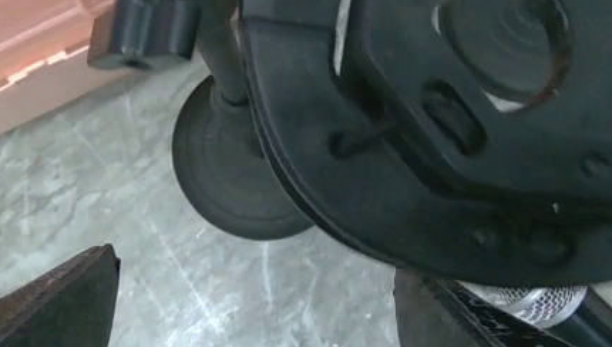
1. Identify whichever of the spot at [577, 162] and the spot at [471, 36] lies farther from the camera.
the spot at [471, 36]
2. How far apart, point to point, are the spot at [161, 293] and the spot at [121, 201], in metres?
0.062 meters
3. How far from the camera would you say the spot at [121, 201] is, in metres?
0.373 meters
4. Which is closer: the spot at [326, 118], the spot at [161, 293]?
the spot at [326, 118]
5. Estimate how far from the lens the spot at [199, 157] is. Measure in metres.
0.359 meters
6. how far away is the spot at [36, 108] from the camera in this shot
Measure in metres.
0.352 meters
